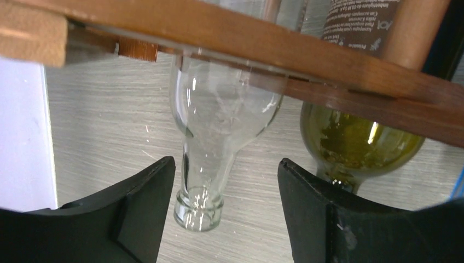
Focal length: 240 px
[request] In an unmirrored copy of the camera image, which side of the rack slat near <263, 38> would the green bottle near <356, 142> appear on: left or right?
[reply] right
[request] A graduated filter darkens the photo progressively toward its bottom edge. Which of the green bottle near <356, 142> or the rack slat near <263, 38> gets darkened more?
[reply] the green bottle
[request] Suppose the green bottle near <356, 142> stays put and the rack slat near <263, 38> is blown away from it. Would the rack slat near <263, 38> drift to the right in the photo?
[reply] no
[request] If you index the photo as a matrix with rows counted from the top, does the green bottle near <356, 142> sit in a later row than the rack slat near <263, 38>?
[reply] yes
